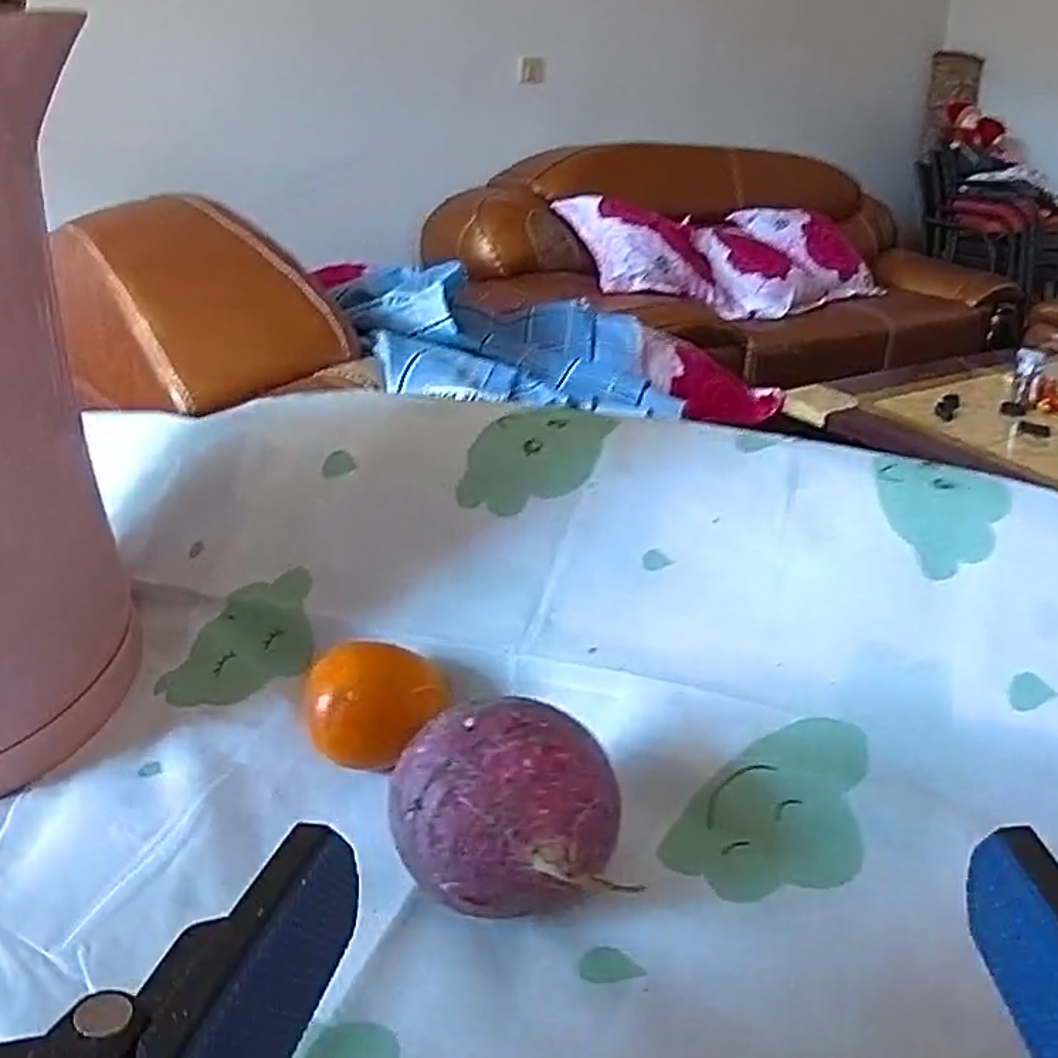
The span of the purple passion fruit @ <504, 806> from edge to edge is 5.1 cm.
